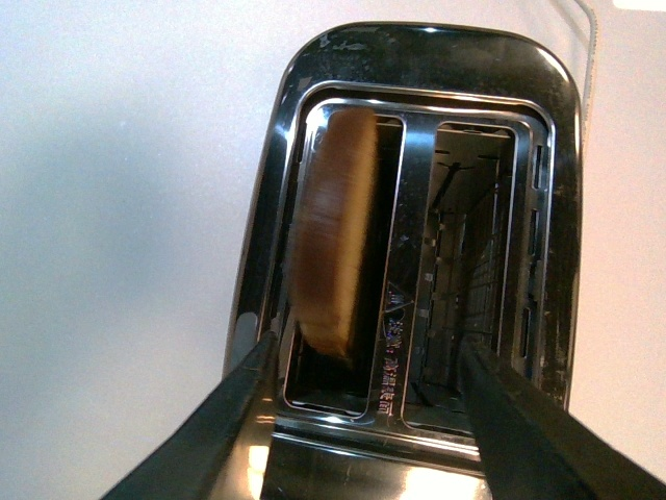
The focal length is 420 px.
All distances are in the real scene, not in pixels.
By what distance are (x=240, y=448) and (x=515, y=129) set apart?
7.30 inches

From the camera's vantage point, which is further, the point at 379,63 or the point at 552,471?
the point at 379,63

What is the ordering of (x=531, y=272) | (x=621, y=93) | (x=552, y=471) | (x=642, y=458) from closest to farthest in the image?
(x=552, y=471)
(x=531, y=272)
(x=642, y=458)
(x=621, y=93)

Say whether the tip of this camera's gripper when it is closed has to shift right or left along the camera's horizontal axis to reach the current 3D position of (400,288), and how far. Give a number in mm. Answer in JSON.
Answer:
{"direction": "right", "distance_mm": 22}

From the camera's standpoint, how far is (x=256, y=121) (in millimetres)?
412

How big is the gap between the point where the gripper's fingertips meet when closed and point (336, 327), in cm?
5.3

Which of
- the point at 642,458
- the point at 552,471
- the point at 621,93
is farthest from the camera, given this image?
the point at 621,93

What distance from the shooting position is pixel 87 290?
396mm

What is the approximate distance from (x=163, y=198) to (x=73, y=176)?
0.334ft

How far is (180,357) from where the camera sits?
14.86 inches

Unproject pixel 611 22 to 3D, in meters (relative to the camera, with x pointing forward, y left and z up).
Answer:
(0.402, -0.272, 0.227)

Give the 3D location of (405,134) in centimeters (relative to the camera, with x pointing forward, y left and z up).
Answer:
(20.1, -3.5, 5.8)

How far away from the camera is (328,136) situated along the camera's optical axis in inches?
6.56

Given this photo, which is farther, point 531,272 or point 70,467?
point 70,467

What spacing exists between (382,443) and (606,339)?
0.920ft

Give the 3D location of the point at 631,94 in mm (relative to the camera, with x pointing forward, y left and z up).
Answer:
(388, -282, 152)

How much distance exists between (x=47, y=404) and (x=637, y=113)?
613 millimetres

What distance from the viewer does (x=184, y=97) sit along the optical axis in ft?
1.389

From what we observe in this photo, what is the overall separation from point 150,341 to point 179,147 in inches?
7.52

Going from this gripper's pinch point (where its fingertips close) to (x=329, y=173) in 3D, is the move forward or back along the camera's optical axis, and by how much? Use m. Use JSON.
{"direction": "forward", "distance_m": 0.054}

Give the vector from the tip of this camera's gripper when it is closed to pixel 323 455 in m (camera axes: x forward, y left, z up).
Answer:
(0.075, 0.012, -0.063)

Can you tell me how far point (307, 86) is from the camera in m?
0.209

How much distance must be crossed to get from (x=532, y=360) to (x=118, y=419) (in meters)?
0.356

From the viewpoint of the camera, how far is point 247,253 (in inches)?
7.89

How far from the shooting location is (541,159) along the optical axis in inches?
7.59

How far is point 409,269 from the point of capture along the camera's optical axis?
0.616ft

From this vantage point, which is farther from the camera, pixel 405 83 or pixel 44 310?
pixel 44 310
